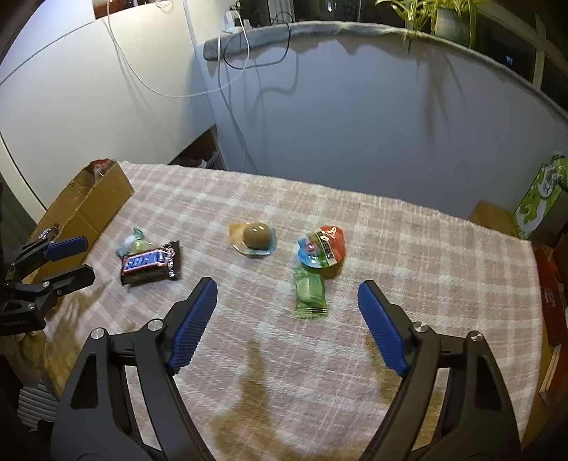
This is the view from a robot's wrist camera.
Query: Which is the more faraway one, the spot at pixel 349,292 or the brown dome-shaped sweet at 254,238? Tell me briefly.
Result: That's the brown dome-shaped sweet at 254,238.
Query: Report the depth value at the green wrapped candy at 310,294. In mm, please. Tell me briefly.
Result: 165 mm from the camera.
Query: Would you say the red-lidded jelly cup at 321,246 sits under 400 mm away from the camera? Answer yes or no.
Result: yes
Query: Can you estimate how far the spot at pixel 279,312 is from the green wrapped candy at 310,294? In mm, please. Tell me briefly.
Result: ~28 mm
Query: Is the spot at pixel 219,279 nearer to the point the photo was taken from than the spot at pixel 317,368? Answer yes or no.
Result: no
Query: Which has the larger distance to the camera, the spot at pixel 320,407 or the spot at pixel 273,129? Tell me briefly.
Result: The more distant is the spot at pixel 273,129.
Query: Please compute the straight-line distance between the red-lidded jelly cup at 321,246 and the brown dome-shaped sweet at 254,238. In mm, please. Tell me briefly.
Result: Straight line: 62 mm.
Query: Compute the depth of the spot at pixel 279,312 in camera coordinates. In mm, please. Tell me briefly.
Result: Roughly 164 mm.
